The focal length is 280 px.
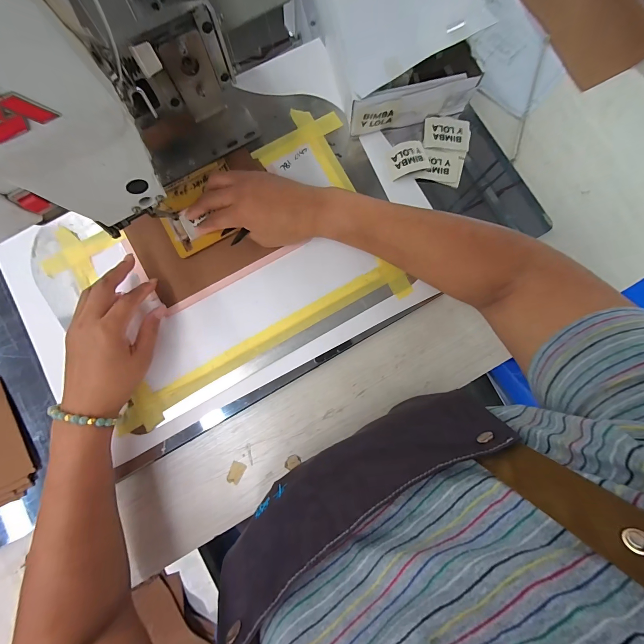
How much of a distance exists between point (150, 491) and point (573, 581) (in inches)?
15.46

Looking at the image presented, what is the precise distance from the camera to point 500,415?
0.237 m

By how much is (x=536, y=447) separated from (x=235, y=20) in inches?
24.03

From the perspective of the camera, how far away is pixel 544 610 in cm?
13.3

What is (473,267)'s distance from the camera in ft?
0.892

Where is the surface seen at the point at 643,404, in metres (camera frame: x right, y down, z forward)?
(0.186, 0.048, 0.165)

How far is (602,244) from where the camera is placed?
1.208 ft

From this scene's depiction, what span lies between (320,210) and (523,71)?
0.392 m

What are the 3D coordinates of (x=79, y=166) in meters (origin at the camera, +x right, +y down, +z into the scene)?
(-0.178, -0.114, 0.209)

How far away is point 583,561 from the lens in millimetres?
144

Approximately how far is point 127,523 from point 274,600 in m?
0.265

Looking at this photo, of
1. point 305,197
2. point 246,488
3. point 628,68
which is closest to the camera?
point 305,197

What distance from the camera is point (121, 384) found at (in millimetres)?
287

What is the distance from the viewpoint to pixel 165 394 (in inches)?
13.06

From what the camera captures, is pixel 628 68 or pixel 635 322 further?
pixel 628 68

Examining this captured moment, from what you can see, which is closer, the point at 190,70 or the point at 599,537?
the point at 599,537

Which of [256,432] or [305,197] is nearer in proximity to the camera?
[305,197]

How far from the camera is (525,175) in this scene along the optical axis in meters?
0.387

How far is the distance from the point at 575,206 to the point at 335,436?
43.2 cm

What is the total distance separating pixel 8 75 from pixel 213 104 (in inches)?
9.72

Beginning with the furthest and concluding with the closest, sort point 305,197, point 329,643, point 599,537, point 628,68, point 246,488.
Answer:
1. point 628,68
2. point 246,488
3. point 305,197
4. point 329,643
5. point 599,537

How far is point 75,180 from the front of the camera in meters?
0.219

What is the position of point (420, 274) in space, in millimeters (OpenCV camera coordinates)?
(108, -51, 311)
